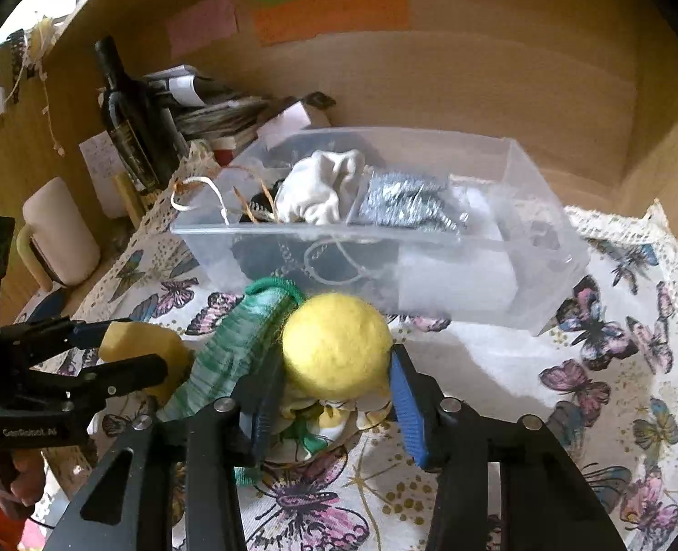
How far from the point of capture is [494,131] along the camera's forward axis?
0.928 feet

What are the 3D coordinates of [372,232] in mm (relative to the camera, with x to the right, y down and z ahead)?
(16, -21, 135)

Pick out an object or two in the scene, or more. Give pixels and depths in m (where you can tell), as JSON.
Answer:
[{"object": "dark bottle", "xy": [129, 114], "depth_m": 0.214}, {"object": "clear plastic box", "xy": [548, 237]}, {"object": "cream mug", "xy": [56, 233]}, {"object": "yellow felt ball", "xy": [336, 347], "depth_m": 0.106}, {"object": "white cloth", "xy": [320, 187], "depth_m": 0.190}]

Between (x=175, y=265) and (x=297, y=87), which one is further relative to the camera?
(x=297, y=87)

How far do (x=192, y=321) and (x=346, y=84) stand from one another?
328mm

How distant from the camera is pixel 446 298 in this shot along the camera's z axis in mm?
161

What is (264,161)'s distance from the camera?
10.75 inches

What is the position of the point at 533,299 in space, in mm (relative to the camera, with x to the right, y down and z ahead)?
(116, 13, 139)

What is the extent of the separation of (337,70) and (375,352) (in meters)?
0.349

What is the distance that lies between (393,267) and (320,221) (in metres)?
0.064

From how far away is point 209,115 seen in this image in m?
0.268

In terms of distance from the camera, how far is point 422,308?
175 millimetres

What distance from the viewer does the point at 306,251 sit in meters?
0.155

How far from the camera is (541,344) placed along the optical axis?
153 millimetres

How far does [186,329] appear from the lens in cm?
18.6

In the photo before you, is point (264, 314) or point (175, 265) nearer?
point (264, 314)

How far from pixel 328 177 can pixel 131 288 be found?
214mm
